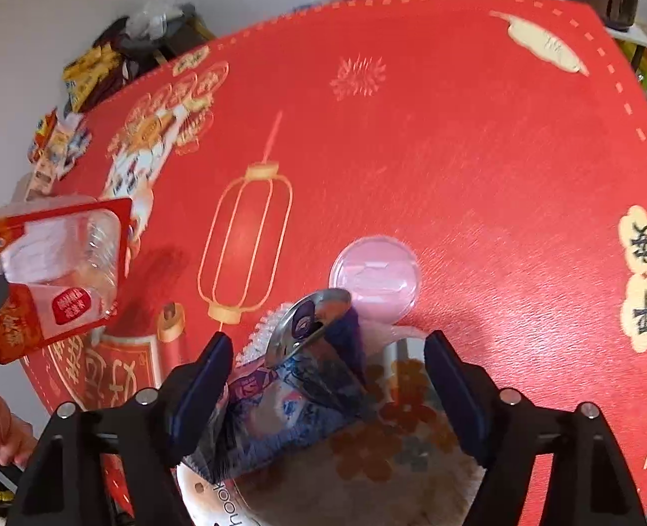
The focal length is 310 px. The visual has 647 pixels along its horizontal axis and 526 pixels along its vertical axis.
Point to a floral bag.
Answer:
(403, 446)

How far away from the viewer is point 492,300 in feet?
0.610

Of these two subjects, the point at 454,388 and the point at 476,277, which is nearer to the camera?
the point at 454,388

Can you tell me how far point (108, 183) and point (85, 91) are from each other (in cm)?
66.7

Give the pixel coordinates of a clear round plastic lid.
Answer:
(373, 278)

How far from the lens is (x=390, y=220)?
0.753 feet

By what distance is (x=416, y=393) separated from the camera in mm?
140

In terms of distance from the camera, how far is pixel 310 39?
33.6 cm

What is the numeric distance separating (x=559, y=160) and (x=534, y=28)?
20.5cm

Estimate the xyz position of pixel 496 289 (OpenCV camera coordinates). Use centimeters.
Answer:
(11.8, 1.9, 18.6)

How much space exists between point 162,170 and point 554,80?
487mm

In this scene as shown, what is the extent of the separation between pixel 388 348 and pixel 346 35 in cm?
36.9

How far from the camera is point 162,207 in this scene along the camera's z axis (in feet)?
1.135

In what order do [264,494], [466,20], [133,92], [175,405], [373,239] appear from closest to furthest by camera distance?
[175,405] → [264,494] → [373,239] → [466,20] → [133,92]

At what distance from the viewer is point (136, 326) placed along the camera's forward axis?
1.021 feet

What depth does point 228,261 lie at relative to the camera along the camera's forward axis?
279 mm

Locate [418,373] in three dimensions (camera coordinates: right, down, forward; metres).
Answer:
(0.049, 0.057, 0.146)

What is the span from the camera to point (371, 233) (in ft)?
0.761

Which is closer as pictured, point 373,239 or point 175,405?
point 175,405
